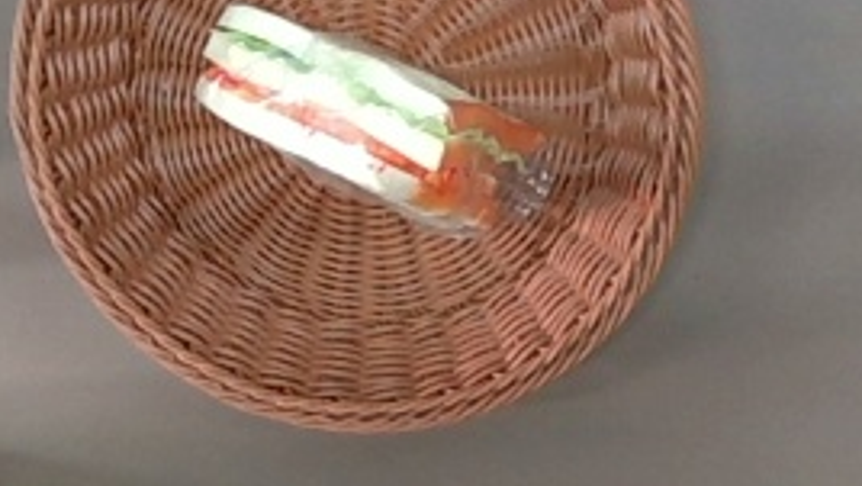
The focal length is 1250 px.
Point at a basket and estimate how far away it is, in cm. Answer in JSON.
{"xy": [143, 246], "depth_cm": 57.3}
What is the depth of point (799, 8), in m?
0.574
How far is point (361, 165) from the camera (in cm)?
48.0
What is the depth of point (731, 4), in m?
0.574
